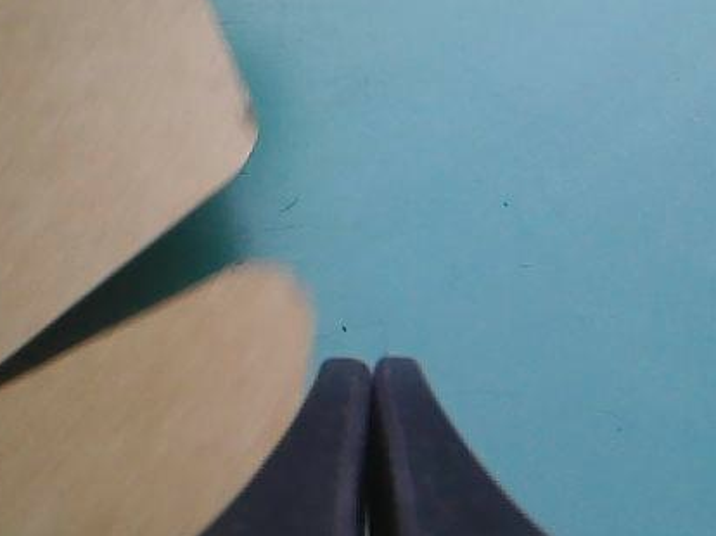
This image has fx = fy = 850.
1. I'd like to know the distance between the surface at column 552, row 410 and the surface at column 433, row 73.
154 mm
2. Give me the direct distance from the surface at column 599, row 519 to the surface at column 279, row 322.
113 mm
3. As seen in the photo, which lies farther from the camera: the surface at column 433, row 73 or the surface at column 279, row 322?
The surface at column 433, row 73
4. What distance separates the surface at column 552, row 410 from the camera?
278 mm
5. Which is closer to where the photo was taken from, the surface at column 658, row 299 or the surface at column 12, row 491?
The surface at column 12, row 491
